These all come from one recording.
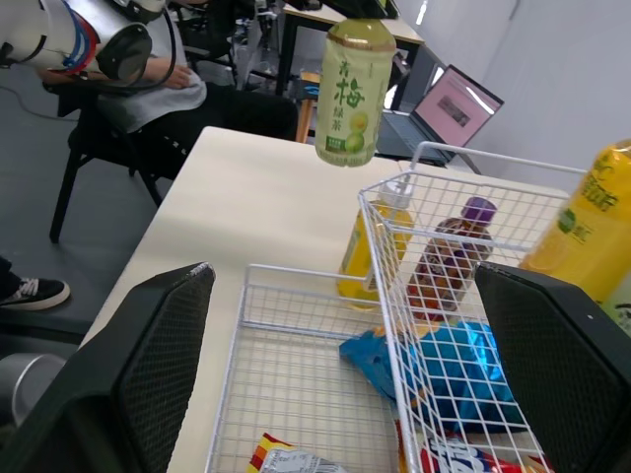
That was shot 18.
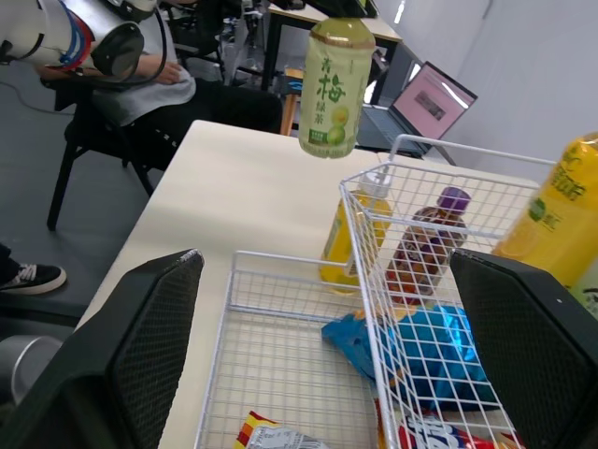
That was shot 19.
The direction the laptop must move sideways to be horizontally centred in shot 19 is left.
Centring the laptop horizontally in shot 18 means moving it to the left.
